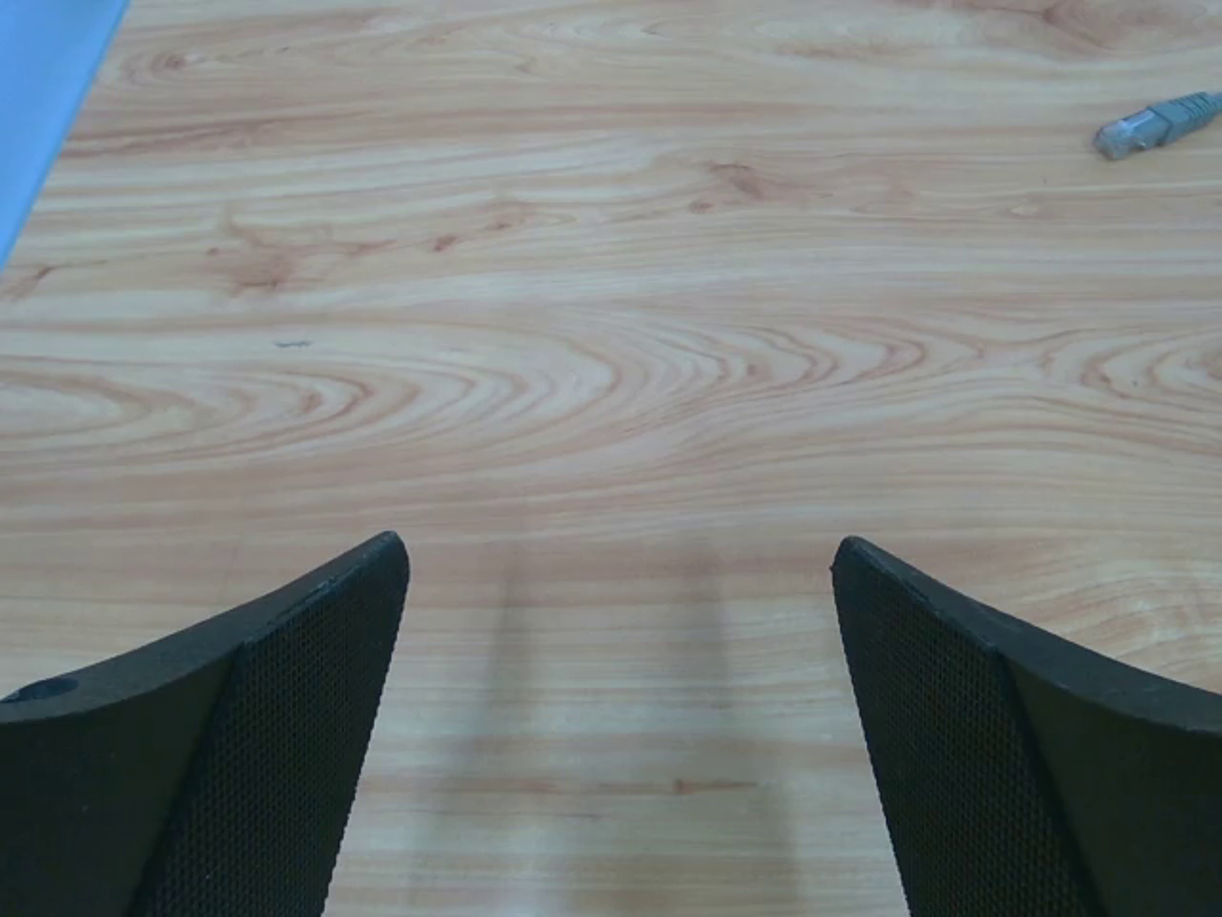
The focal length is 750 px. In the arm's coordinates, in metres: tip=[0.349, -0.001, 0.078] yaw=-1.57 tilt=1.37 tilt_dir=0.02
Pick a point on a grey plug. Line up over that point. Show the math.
Grey plug: pixel (1165, 123)
Spot straight below the gripper: (642, 653)
Offset right in the image ≈ 0.196 m
Offset up in the image ≈ 0.187 m
Image right, in the arm's axes = (cos(yaw), sin(yaw)) = (cos(-1.57), sin(-1.57)) = (0.001, -1.000)
Image up, in the arm's axes = (-sin(yaw), cos(yaw)) = (1.000, 0.001)
Move = offset right × image right + offset up × image up = 0.196 × (0.001, -1.000) + 0.187 × (1.000, 0.001) = (0.187, -0.196) m
Target = tip + move = (0.349, -0.001) + (0.187, -0.196) = (0.536, -0.197) m
Distance to move = √(0.187² + (-0.196)²) = 0.271 m
Lined up already (within 0.02 m)? 0.271 ≥ 0.02, so no
